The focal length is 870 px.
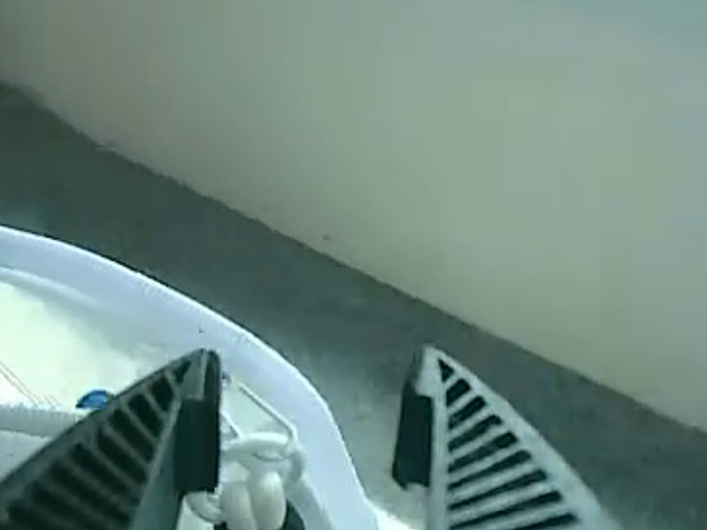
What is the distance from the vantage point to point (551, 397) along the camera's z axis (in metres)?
0.48

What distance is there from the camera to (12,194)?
578mm

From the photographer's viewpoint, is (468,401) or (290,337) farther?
(290,337)

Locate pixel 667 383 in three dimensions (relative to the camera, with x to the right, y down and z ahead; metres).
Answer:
(0.172, 0.065, 0.502)

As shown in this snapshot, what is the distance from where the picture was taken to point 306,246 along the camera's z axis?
574 mm

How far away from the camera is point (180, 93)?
0.62 meters

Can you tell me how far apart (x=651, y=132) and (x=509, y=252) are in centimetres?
11.4

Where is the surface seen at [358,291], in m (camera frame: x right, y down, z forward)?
(0.003, 0.016, 0.539)

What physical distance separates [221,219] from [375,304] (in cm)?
13.1

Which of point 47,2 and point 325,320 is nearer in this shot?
point 325,320

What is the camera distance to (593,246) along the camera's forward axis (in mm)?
493

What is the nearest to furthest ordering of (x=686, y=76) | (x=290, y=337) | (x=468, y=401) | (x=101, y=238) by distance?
(x=468, y=401) < (x=686, y=76) < (x=290, y=337) < (x=101, y=238)

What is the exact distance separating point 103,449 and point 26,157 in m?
0.57

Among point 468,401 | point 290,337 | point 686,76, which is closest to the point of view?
point 468,401

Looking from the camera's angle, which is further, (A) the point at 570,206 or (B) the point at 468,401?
(A) the point at 570,206

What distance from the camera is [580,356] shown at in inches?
20.19

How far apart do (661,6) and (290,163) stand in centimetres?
26.1

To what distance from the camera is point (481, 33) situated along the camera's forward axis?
0.47 m

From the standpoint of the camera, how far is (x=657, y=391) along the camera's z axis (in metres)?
0.49

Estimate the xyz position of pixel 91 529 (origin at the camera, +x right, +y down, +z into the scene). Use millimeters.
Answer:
(-27, 27, 91)

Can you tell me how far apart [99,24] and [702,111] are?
43.0 cm

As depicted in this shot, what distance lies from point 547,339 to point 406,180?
126mm

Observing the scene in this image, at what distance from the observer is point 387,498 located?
401mm
